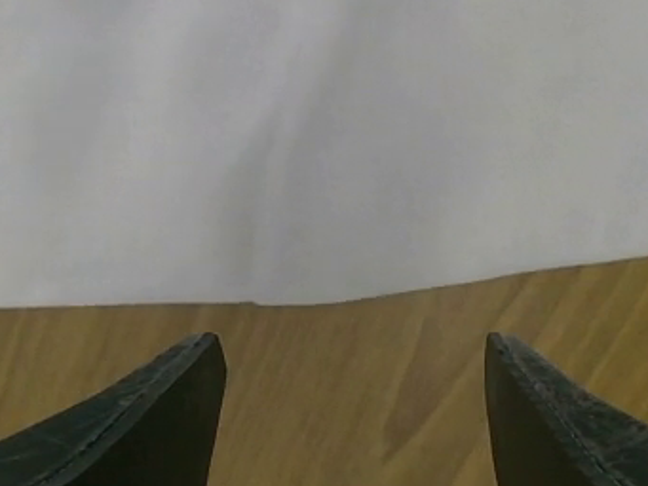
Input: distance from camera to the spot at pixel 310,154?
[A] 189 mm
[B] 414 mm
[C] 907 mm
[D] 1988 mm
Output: A
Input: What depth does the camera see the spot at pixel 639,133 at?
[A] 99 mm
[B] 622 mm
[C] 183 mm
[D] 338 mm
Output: C
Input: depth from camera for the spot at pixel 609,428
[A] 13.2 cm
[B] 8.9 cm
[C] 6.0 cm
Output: B
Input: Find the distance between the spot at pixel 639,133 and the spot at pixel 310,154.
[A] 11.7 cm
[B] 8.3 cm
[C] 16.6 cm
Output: B
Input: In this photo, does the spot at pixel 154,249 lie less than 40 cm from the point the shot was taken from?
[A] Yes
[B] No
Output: A
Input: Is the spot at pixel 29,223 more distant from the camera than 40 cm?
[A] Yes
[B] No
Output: B
